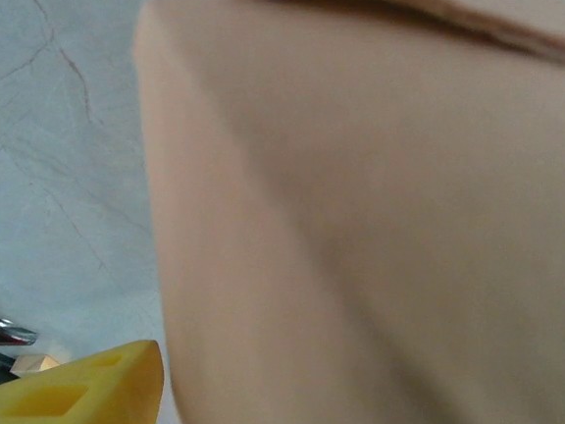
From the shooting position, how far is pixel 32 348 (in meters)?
0.322

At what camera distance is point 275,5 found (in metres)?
0.112

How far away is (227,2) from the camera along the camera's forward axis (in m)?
0.115

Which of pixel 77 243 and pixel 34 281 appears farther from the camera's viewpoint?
pixel 34 281

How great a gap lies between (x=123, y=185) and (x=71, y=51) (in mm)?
63

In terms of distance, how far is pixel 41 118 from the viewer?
0.153m

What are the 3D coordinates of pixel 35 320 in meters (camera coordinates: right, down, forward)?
(-0.186, 0.082, 0.284)

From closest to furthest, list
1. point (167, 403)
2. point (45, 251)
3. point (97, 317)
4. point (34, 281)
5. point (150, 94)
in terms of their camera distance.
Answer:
point (150, 94) → point (45, 251) → point (34, 281) → point (97, 317) → point (167, 403)

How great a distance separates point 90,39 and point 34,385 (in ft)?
0.362

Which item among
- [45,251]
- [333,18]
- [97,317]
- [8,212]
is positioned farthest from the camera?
[97,317]

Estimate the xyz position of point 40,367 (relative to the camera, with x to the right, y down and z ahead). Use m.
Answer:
(-0.208, 0.134, 0.323)

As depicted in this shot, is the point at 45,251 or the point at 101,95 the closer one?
the point at 101,95

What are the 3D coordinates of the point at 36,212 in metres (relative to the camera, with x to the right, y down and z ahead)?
(-0.127, 0.000, 0.195)

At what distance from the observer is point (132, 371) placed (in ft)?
0.247

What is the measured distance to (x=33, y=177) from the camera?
177mm

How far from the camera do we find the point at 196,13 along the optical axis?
0.113 m

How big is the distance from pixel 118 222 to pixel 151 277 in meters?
0.050

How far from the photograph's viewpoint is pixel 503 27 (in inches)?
4.54

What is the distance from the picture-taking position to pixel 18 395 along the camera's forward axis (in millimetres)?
65

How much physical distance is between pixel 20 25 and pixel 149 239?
0.372ft

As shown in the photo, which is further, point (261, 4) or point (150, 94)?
point (150, 94)

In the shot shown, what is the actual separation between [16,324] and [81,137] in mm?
213

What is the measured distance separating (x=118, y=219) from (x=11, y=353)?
0.238 metres
